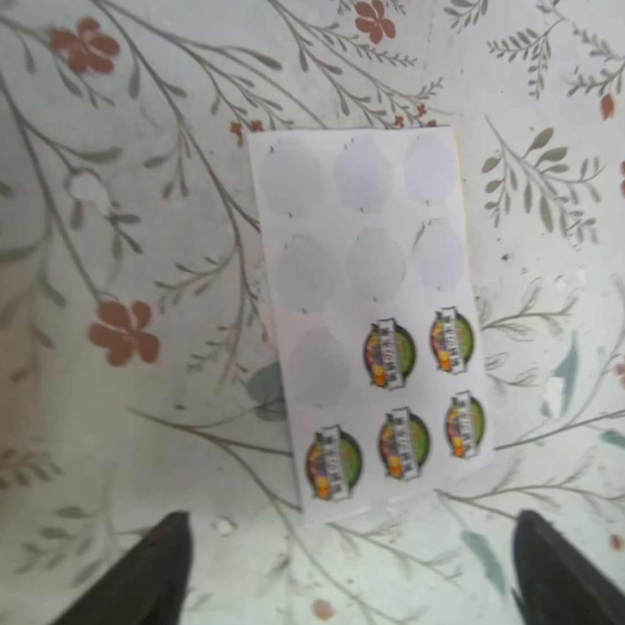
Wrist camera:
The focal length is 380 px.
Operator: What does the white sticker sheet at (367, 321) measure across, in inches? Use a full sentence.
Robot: The white sticker sheet at (367, 321) is roughly 2.8 inches across.
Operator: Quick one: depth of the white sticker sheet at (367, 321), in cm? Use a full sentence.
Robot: Relative to the camera, the white sticker sheet at (367, 321) sits at a depth of 12.9 centimetres.
